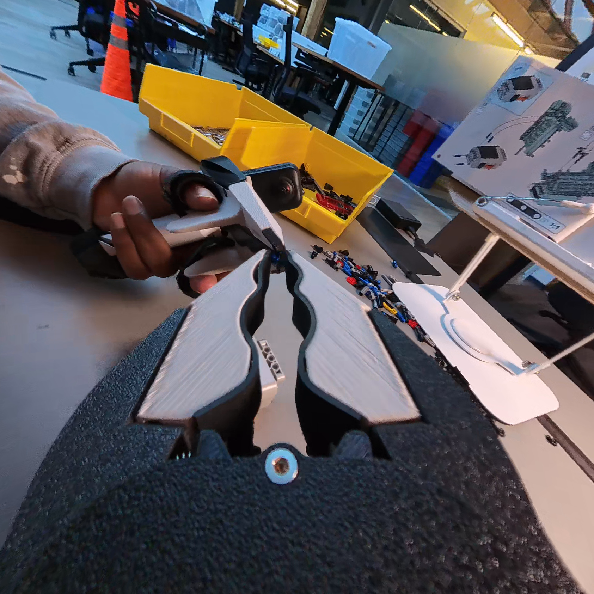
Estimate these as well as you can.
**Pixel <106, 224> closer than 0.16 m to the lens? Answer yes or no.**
No

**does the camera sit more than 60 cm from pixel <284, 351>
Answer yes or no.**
No

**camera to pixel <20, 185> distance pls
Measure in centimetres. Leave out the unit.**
22.2

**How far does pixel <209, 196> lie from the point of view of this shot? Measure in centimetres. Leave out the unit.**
17.7

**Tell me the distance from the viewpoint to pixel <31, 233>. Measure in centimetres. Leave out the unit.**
24.8

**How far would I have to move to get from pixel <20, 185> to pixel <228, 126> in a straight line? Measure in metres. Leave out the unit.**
0.591

